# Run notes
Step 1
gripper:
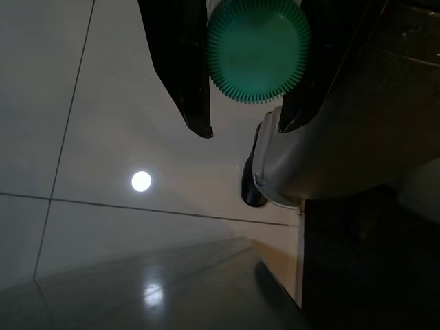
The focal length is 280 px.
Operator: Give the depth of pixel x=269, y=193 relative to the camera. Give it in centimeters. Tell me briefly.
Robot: 35.0 cm or so.
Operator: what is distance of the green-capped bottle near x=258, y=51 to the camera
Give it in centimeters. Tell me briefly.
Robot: About 7.9 cm.
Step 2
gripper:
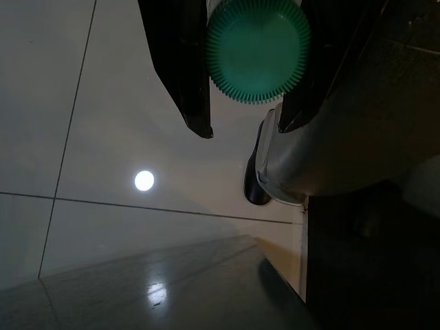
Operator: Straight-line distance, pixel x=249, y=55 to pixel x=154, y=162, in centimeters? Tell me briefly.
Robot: About 56.1 cm, straight-line.
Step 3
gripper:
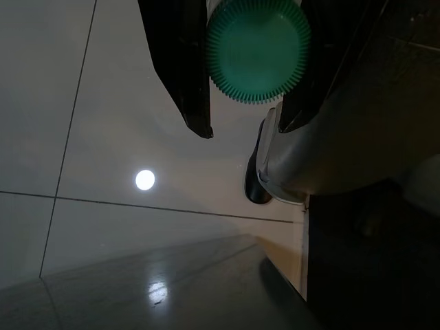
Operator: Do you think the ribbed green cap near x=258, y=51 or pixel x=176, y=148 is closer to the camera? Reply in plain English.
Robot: The ribbed green cap near x=258, y=51, by the look of it.
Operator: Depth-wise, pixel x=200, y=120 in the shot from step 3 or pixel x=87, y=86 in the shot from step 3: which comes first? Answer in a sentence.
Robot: I'd say pixel x=200, y=120 in the shot from step 3.
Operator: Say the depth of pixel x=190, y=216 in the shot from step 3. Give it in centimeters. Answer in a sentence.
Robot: I'd say 62.7 cm.
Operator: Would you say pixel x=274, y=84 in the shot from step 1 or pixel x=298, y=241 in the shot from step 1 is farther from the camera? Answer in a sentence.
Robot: Pixel x=298, y=241 in the shot from step 1 lies farther out.
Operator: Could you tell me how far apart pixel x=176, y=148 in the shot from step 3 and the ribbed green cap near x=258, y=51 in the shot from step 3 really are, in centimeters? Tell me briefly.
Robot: About 55.7 cm, straight-line.
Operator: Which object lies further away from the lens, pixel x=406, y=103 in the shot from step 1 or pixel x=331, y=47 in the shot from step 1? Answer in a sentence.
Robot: The farther one is pixel x=406, y=103 in the shot from step 1.
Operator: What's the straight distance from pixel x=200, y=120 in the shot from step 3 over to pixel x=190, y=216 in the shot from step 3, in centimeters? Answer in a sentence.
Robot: I get 55.1 cm.
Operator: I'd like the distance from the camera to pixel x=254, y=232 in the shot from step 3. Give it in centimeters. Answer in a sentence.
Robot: It's 63.0 cm away.
